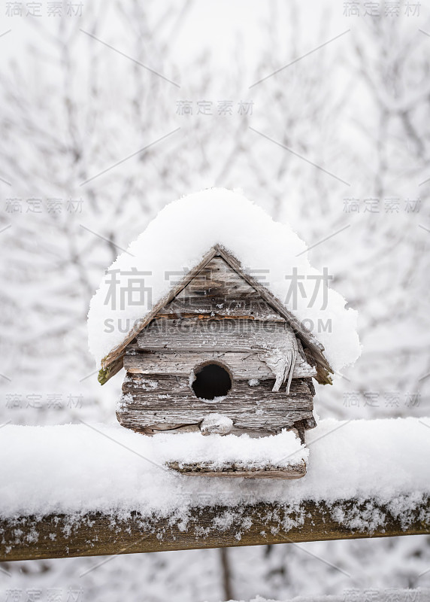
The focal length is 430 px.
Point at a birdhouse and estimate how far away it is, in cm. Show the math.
Position in the image: (220, 362)
Opposite edges: (121, 344), (328, 382)
Span in the image = √((328 − 121)² + (382 − 344)²) = 210 px
Physical span ≈ 18.5 cm
Depth = focal length × physical span ÷ span in the image = 430 × 18.5 ÷ 210 = 37.9 cm
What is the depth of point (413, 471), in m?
0.380
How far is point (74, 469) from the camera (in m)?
0.355
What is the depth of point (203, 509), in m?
0.361
